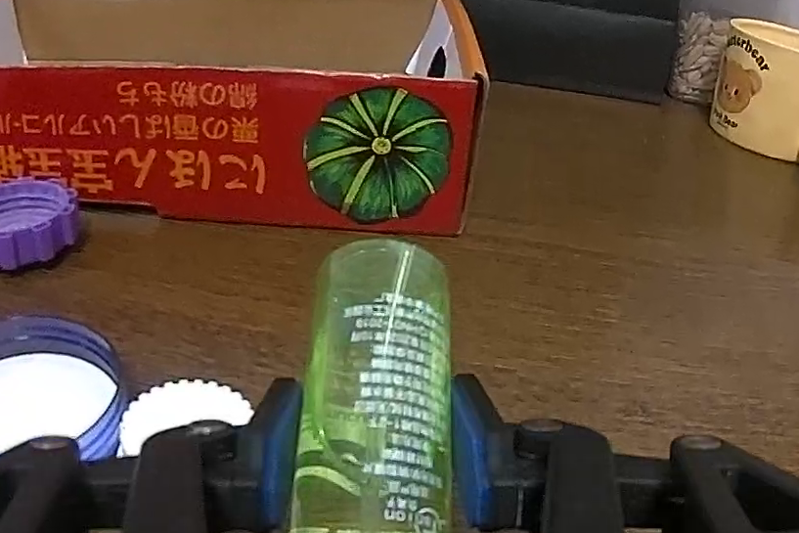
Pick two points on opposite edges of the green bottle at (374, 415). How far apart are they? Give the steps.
Actual size ≈ 2.6 cm
Edges: (301, 415), (449, 417)
Size in pixels = √((449 − 301)² + (417 − 415)²) = 148 px
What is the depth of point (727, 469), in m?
0.082
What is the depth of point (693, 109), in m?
0.512
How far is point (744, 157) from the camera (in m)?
0.431
